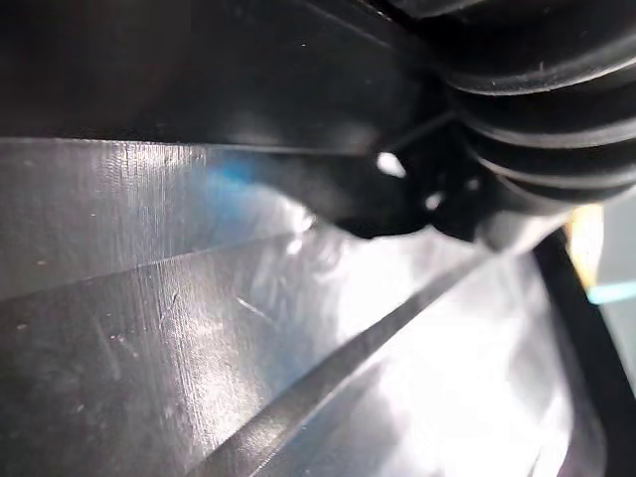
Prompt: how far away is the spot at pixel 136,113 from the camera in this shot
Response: about 2.3 inches

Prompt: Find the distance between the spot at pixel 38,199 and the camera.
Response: about 2.1 inches

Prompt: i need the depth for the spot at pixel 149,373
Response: about 2.4 inches

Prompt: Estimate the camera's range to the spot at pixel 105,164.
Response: about 2.4 inches

